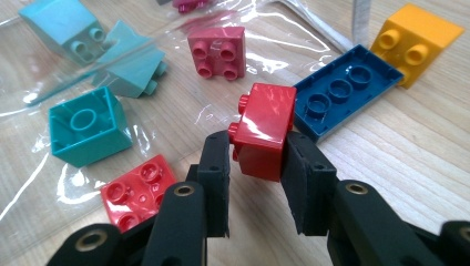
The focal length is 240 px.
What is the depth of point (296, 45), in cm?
16.5
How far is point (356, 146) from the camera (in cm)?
12.8
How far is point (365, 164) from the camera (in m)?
0.123
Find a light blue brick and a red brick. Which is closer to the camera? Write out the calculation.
Light blue brick: at (61, 28), depth: about 15.6 cm
Red brick: at (265, 129), depth: about 8.2 cm
Comparison: 8.2 < 15.6
Closer: red brick
